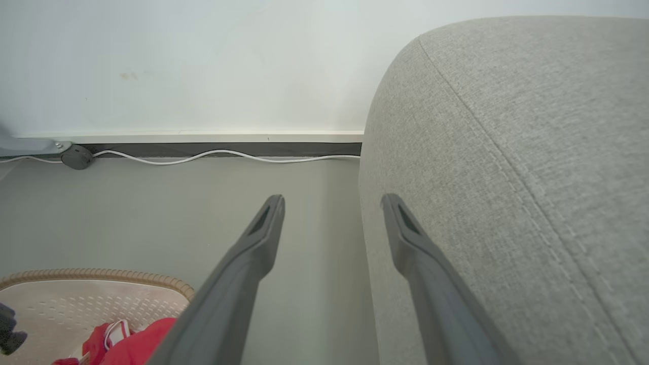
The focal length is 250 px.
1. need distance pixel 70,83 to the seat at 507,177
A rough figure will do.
Straight line: 67cm.
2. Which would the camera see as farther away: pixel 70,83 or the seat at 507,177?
Pixel 70,83 is further away.
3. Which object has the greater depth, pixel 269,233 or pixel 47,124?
Pixel 47,124 sits farther back.
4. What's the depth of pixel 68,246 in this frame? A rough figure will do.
About 41cm from the camera.
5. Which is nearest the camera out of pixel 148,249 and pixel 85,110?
Pixel 148,249 sits closer.
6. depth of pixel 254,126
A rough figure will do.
The depth is 51cm.
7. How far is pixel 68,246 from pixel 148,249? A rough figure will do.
That's roughly 15cm.
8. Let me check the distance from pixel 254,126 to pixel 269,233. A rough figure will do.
Straight line: 46cm.
